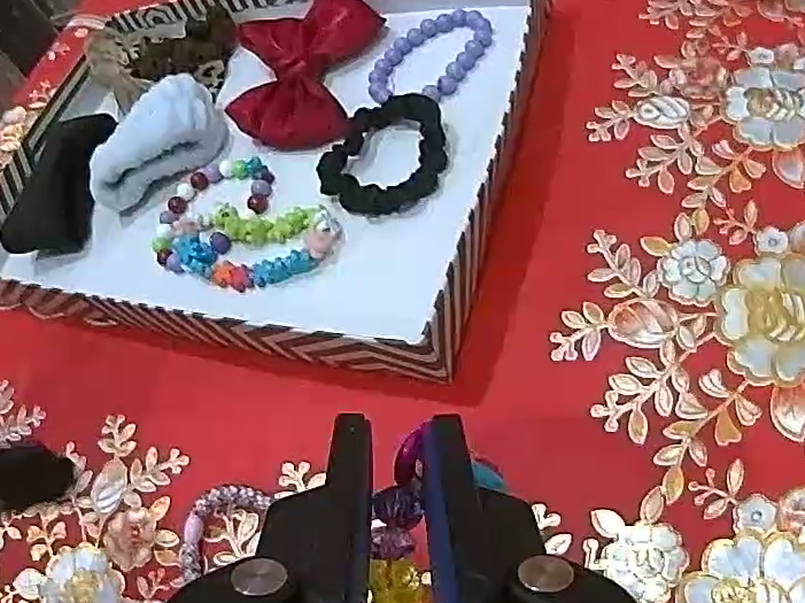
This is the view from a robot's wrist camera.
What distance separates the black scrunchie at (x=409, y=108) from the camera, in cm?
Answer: 33.8
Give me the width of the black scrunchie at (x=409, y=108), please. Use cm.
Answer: 6.3
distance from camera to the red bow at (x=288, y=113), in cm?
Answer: 37.3
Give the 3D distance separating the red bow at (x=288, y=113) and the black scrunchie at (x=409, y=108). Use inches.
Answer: 2.9
